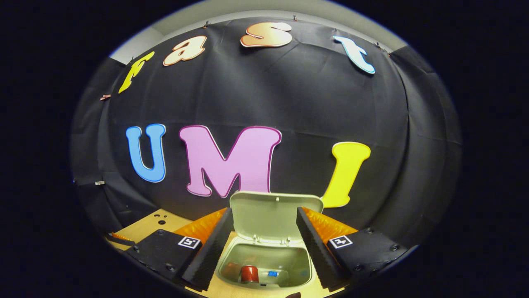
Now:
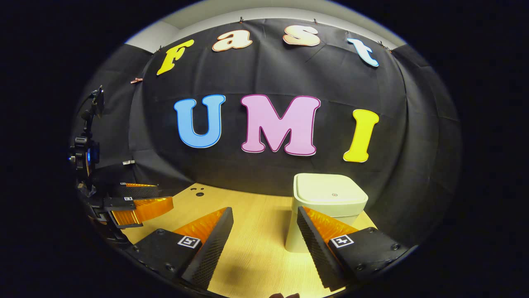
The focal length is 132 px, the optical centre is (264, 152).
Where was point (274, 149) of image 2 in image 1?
[222, 194]
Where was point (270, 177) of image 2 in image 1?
hidden
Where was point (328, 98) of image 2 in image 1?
[294, 127]
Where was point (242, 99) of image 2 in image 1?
[180, 131]
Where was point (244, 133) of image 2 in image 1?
[187, 174]
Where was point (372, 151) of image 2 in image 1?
[356, 192]
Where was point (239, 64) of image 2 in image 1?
[184, 82]
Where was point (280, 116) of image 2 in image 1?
[224, 157]
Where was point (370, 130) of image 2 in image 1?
[355, 170]
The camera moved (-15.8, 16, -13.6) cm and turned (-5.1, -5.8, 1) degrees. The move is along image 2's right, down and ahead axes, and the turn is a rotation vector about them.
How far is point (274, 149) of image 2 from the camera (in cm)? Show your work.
Match in image 1: (222, 194)
Lens distortion: too large to triangulate
Depth ≈ 62.9 cm
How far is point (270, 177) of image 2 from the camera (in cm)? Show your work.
Match in image 1: hidden, so can't triangulate
Depth ≈ 71.7 cm
